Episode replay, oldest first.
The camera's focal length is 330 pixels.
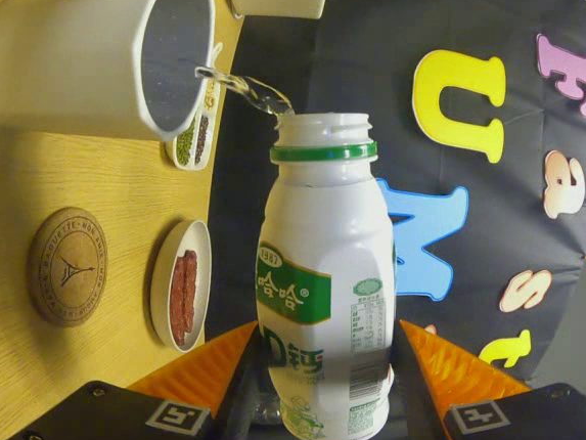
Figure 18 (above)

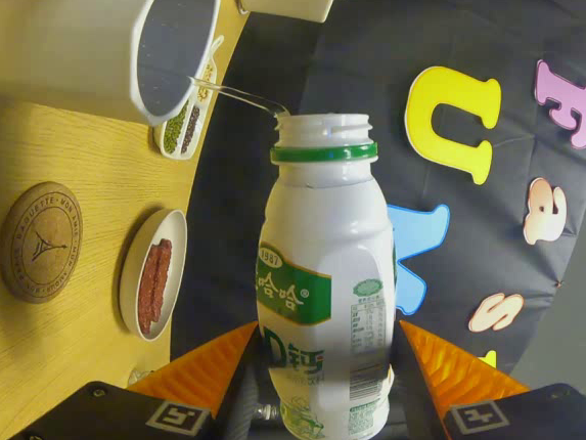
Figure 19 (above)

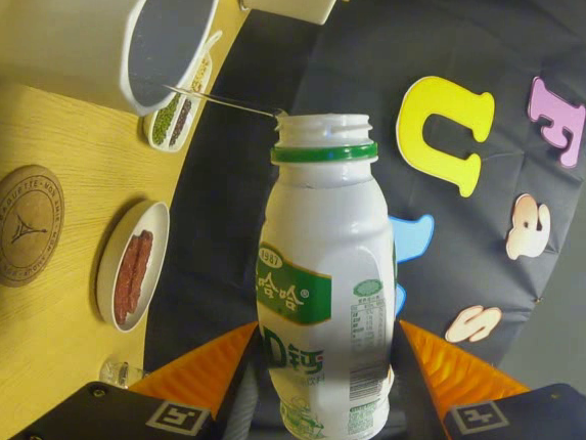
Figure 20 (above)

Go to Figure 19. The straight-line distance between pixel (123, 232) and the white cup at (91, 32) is 13 inches.
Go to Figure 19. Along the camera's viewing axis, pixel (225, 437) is 3 inches out.
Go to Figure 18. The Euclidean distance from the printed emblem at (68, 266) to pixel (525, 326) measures 49 inches.
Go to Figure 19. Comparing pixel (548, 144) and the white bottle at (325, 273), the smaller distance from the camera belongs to the white bottle at (325, 273).
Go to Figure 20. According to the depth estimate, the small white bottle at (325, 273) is 4 inches from the camera.
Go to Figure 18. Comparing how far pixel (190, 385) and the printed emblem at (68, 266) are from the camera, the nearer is pixel (190, 385).
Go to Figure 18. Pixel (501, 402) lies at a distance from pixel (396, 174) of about 31 inches.
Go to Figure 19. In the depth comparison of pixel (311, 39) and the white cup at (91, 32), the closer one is the white cup at (91, 32).
